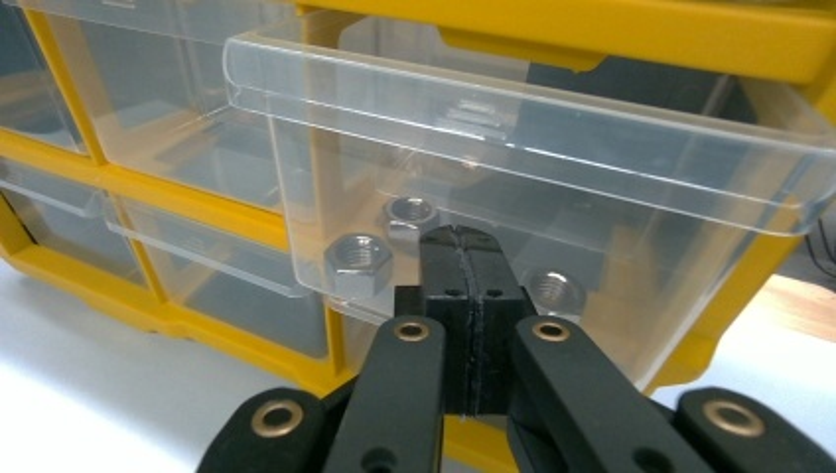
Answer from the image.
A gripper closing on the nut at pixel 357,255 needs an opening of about 2 cm.
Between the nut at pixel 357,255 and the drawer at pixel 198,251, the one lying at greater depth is the drawer.
